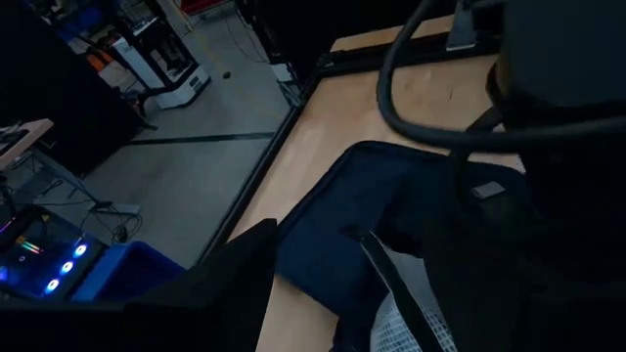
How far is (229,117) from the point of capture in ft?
9.14

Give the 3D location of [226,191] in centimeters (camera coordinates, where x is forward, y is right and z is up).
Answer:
(211.9, -59.4, -8.3)

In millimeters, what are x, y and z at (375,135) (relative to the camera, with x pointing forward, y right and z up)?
(569, 107, 78)

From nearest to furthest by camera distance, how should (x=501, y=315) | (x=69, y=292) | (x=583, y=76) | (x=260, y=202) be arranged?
(x=501, y=315)
(x=583, y=76)
(x=260, y=202)
(x=69, y=292)

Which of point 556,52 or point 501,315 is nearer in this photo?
point 501,315

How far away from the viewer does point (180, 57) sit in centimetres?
340.4

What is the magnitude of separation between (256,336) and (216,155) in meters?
2.50

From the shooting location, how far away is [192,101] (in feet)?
11.13

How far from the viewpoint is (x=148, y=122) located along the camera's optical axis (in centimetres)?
344.1

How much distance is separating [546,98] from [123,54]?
12.332 feet

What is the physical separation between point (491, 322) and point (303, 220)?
41.0 centimetres

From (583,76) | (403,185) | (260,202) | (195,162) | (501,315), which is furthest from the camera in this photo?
(195,162)

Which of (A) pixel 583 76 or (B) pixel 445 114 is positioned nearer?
(A) pixel 583 76

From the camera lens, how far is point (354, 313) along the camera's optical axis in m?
0.35

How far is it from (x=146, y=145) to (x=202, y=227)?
1.62 meters

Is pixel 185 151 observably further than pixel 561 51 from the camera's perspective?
Yes

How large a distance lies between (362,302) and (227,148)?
227.1 centimetres

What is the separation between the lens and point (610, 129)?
0.11 m

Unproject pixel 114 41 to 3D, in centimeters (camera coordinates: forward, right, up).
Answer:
(308.0, -196.9, 134.9)

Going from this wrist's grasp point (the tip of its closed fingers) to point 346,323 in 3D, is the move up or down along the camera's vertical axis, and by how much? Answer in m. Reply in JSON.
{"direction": "down", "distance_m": 0.140}

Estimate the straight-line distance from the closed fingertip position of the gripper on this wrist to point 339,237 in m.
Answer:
0.32

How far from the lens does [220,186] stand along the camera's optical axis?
2.18 metres

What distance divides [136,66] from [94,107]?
56.7 centimetres

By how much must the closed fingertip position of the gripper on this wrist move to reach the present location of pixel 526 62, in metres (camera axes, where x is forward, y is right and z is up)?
(0.006, 0.068, 0.062)

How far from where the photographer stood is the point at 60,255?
2.05 m

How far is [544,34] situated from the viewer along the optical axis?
0.11 metres

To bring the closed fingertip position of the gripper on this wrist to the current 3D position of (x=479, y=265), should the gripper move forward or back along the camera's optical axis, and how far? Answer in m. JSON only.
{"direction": "back", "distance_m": 0.038}
